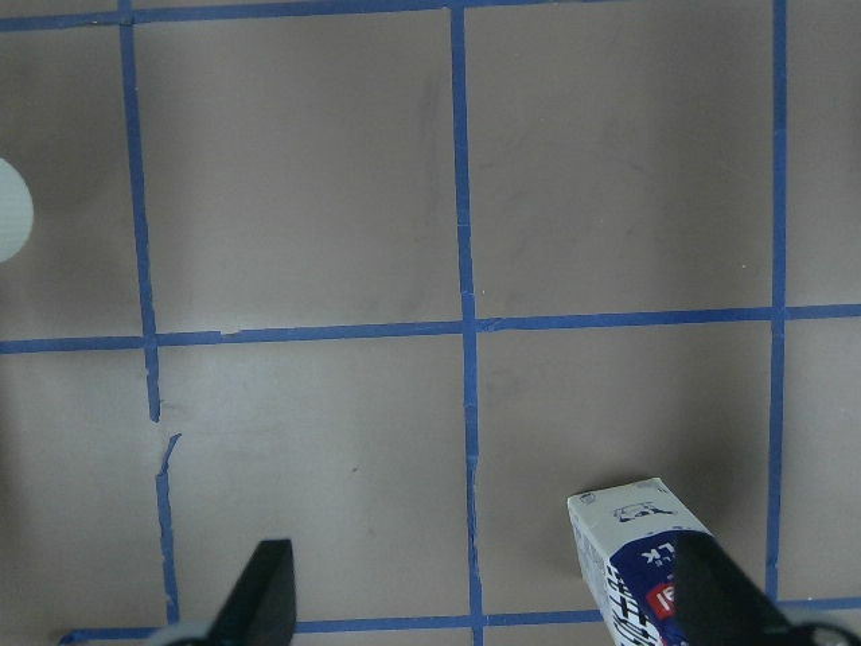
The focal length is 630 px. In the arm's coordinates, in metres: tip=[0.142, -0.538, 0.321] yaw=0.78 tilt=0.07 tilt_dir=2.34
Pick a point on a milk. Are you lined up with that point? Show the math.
Milk: at (639, 552)
Where the gripper would land: (450, 381)
Offset right in the picture ~ 0.109 m
Offset up in the picture ~ -0.091 m
Picture right, in the arm's axes = (cos(yaw), sin(yaw)) = (cos(0.78), sin(0.78)) = (0.711, 0.703)
Picture up, in the arm's axes = (-sin(yaw), cos(yaw)) = (-0.703, 0.711)
Move = offset right * picture right + offset up * picture up = 0.109 * (0.711, 0.703) + (-0.091) * (-0.703, 0.711) = (0.141, 0.012) m
Goal = tip + move = (0.142, -0.538) + (0.141, 0.012) = (0.283, -0.526) m
Distance to move = sqrt(0.141**2 + 0.012**2) = 0.142 m
Lined up (within 0.02 m)? 0.142 >= 0.02, so no
